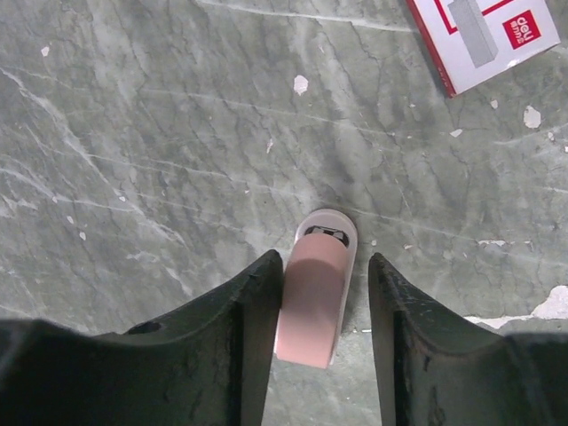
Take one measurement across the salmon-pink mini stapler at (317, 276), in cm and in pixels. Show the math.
Real span ≈ 6.3 cm
Edge pixels: (300, 363), (331, 210)
Apparent span = √((331 - 300)² + (363 - 210)²) = 156 px
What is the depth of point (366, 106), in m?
0.16
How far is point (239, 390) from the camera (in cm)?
8.3
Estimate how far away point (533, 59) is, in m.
0.14
